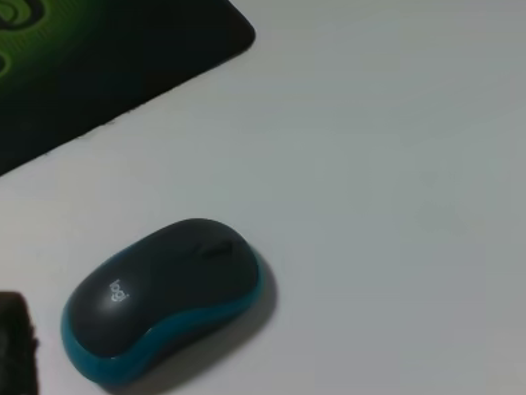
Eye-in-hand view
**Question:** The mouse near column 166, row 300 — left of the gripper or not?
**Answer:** Yes

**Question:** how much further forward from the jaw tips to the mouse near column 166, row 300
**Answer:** To be level with the mouse near column 166, row 300, the gripper must still advance 22 cm.

